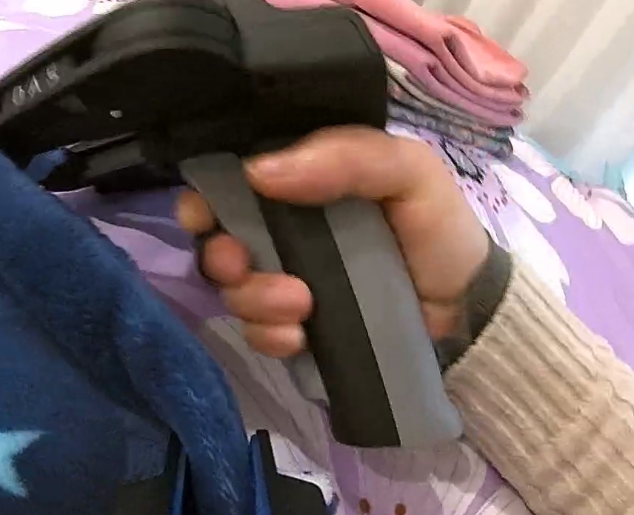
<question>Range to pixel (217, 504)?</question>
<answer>0.085m</answer>
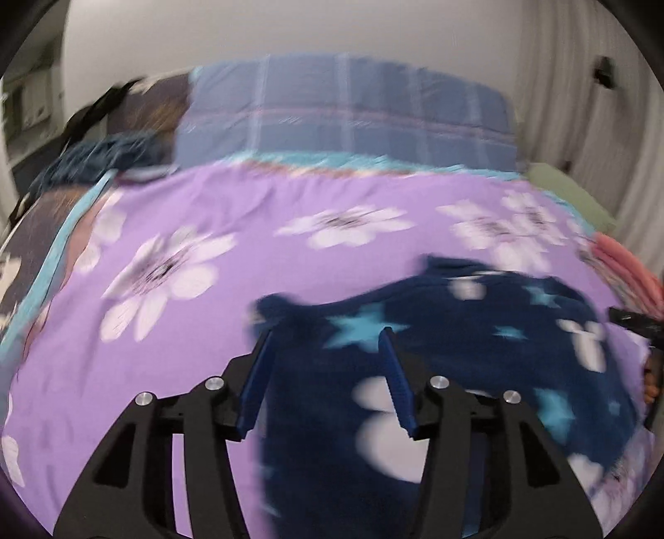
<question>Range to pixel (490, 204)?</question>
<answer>0.545m</answer>
